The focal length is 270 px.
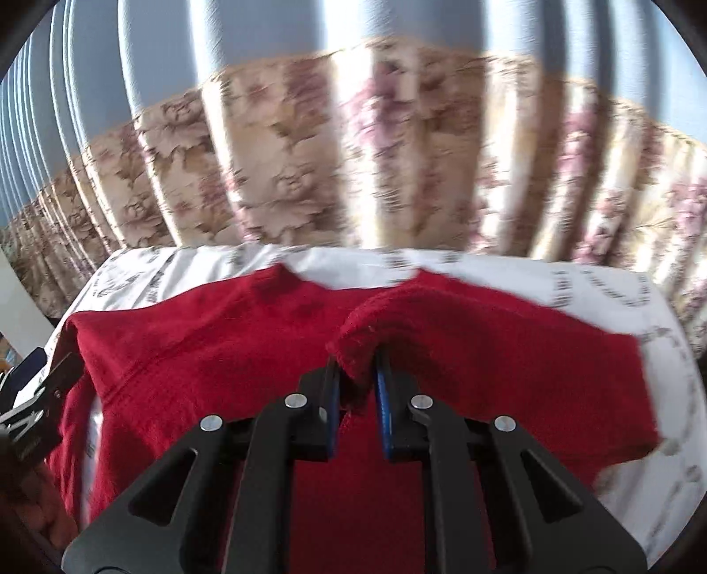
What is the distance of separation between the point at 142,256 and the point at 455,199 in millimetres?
596

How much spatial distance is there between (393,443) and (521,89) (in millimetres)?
381

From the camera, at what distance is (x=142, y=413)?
0.507 feet

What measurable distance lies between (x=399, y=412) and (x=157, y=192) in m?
0.647

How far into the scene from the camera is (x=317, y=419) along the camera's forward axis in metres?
0.072

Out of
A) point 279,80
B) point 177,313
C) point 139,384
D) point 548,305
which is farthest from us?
point 279,80

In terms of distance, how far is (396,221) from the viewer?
1.334 feet

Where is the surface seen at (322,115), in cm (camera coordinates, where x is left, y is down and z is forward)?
(5.2, -27.9, 39.0)

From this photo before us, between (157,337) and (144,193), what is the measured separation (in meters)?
0.548

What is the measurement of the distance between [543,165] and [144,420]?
56.8 centimetres

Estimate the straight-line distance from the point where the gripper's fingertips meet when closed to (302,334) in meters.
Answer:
0.101

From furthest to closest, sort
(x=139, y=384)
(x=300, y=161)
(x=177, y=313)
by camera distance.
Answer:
(x=300, y=161) → (x=177, y=313) → (x=139, y=384)

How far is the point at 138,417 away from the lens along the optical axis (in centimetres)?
15.1

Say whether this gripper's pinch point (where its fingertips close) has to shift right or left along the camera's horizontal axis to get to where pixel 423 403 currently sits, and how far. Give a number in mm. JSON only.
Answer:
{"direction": "right", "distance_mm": 20}

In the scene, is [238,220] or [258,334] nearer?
[258,334]

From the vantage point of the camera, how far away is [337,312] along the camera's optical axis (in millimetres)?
238

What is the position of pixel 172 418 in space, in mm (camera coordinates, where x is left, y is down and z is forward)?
(138, 103, 154)

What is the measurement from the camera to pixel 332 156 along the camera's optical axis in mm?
442

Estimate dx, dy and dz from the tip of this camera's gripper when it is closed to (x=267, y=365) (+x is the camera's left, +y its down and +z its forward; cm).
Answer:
(6.6, 2.5, 6.1)

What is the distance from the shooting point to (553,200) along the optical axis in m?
0.334

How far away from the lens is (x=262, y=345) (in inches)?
8.20

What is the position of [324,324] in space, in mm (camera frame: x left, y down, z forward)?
(25, 35, 228)

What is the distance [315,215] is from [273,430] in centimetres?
49.4

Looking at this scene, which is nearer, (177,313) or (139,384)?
(139,384)

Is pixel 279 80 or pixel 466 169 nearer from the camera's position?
pixel 279 80

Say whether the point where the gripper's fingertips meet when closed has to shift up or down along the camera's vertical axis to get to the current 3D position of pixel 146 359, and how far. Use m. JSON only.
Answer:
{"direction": "down", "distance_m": 0.036}

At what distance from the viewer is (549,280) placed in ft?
0.842
